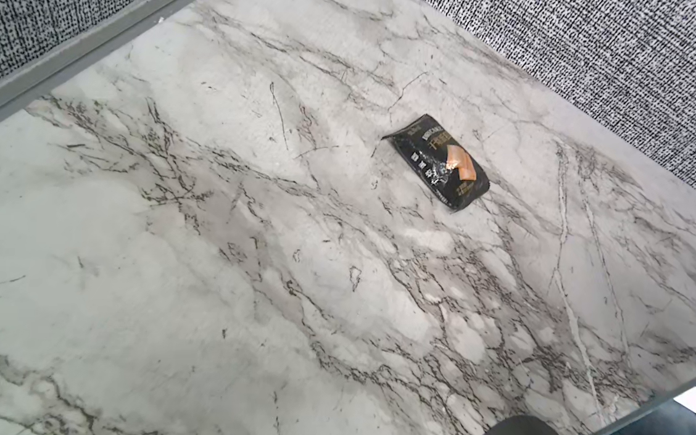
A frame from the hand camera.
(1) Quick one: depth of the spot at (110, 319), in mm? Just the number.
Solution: 192
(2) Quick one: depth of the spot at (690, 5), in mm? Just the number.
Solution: 416
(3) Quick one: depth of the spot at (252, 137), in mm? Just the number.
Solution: 279
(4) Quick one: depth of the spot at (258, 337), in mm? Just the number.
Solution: 211
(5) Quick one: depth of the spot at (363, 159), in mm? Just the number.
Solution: 305
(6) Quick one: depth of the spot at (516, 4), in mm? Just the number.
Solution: 467
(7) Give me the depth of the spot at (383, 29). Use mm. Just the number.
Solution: 404
